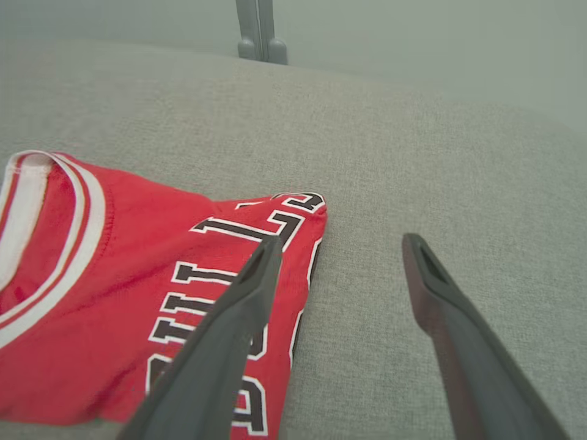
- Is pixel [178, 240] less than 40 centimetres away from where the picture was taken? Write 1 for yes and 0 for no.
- 1
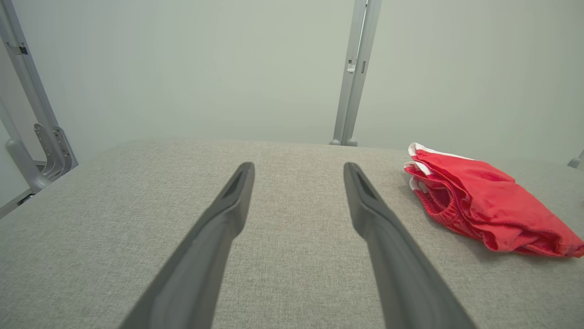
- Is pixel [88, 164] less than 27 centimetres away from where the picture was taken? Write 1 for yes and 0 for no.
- 0
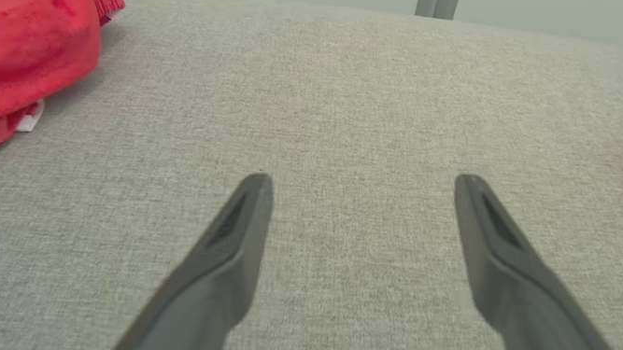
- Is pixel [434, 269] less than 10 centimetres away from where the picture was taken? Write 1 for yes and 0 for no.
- 0
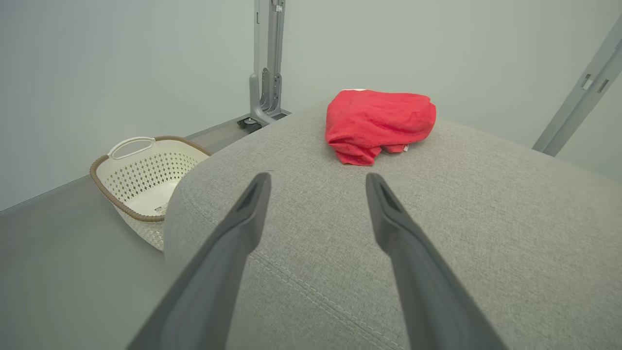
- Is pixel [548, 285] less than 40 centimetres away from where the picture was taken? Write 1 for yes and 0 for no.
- 1
